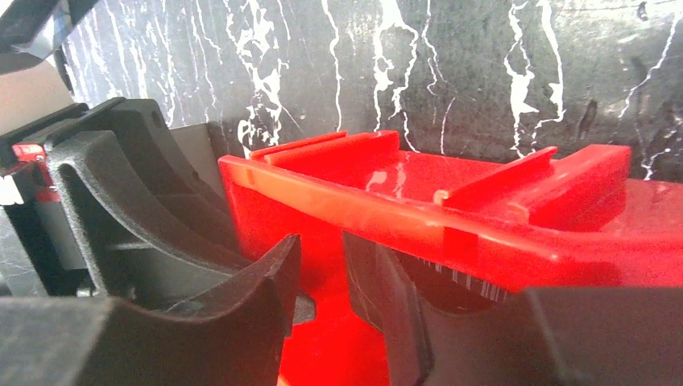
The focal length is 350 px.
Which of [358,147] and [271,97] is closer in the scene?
[358,147]

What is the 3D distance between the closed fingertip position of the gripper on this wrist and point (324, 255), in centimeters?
3.9

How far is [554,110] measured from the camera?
0.13 m

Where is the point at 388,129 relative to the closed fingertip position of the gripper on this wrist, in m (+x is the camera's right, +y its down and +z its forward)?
(0.026, -0.053, 0.031)

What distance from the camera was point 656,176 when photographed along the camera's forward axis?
0.12 metres

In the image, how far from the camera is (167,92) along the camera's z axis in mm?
337

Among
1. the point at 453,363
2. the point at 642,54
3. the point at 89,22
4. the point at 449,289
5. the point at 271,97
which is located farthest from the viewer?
the point at 89,22

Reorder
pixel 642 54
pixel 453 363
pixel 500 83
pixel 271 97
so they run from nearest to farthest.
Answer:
pixel 453 363 → pixel 642 54 → pixel 500 83 → pixel 271 97

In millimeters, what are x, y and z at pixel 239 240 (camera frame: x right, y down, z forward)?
(-45, 20, 155)

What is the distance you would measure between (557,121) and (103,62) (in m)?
0.50

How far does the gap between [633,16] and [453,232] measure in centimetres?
9.8

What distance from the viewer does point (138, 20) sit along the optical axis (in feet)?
1.09

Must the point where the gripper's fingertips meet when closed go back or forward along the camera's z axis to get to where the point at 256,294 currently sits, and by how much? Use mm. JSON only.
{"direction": "back", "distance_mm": 62}

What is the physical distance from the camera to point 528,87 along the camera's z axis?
13.2 centimetres

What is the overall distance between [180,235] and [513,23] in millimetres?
148

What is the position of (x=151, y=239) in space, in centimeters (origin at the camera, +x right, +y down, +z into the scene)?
(-6.6, 1.5, 12.0)

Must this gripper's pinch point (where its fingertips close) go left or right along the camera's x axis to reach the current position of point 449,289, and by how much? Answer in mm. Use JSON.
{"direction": "right", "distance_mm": 28}

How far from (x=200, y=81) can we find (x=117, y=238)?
20.2 centimetres

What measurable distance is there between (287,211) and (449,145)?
8.1 centimetres

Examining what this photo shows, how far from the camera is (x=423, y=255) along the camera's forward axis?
0.08 meters

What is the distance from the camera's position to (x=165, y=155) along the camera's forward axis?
14.9cm

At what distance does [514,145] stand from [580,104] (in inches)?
1.05

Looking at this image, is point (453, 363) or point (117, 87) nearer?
point (453, 363)

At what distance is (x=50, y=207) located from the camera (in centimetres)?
11.4

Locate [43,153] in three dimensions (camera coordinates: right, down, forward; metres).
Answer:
(-0.093, -0.013, 0.107)

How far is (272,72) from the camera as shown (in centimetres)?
22.6
